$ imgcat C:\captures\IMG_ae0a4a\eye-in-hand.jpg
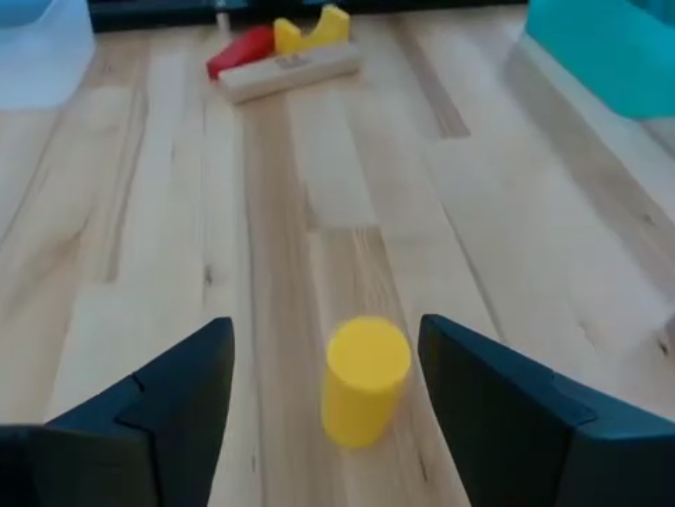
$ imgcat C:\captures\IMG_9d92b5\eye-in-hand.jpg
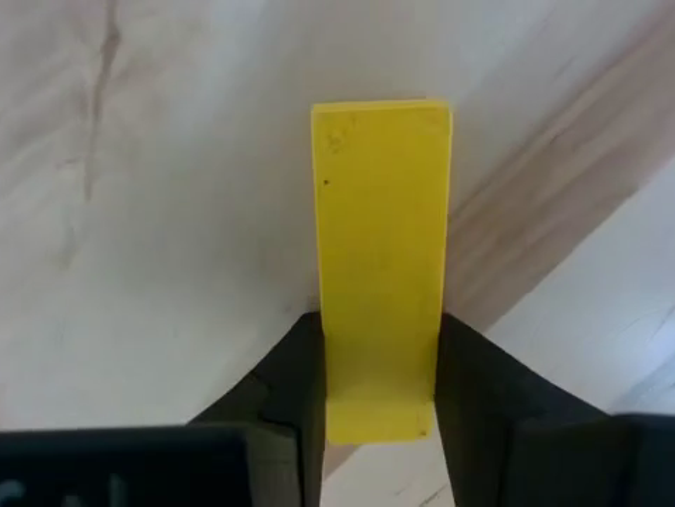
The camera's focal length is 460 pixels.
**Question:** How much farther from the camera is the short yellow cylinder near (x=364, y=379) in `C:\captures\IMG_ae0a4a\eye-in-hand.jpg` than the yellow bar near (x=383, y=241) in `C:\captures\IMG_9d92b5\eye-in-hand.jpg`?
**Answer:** 2.6in

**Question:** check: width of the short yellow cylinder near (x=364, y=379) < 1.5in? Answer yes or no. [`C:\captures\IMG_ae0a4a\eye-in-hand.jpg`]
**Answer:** Yes

